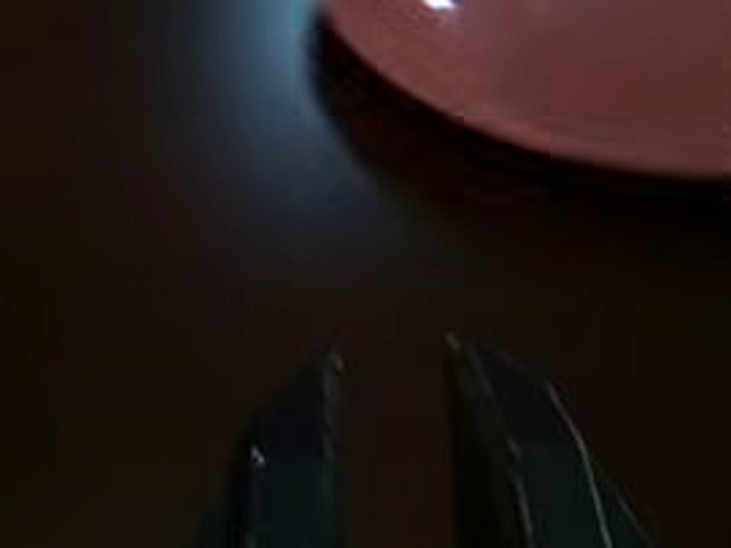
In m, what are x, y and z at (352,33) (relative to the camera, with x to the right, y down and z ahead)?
(-0.004, -0.069, 0.314)

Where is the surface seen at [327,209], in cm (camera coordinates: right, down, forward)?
(-0.9, -1.6, 27.7)

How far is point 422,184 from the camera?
0.284 meters

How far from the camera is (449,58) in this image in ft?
1.056

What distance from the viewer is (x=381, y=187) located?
28.3 cm

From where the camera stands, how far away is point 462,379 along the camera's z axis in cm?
10.0

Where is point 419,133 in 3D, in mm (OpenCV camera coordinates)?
(15, -38, 298)

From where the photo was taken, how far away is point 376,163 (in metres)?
0.290

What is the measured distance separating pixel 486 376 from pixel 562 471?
0.016 metres

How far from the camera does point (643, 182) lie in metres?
0.289

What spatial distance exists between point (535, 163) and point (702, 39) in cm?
8.7

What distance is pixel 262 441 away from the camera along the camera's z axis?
89mm

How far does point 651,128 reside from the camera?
30.2cm

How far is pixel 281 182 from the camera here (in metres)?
0.284
